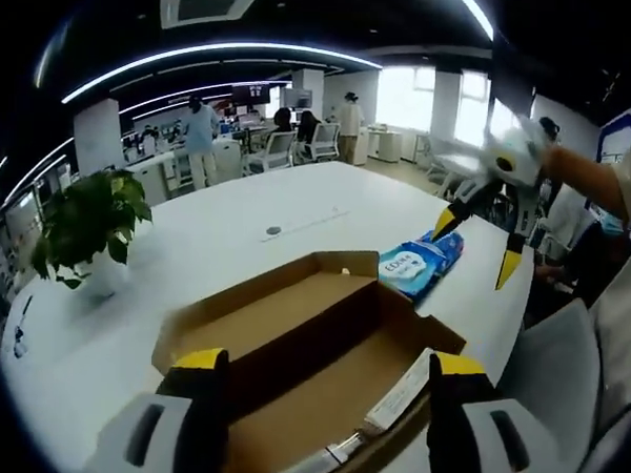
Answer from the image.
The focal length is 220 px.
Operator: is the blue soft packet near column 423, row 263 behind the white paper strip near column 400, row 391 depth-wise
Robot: Yes.
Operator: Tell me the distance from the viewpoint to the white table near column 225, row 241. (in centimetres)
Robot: 54.8 centimetres.
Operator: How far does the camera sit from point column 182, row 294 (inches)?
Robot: 15.1 inches.
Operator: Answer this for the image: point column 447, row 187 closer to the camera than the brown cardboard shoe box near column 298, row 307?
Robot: No.
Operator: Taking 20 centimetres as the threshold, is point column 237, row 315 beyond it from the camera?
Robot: Yes.
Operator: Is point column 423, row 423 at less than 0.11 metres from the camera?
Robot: No.
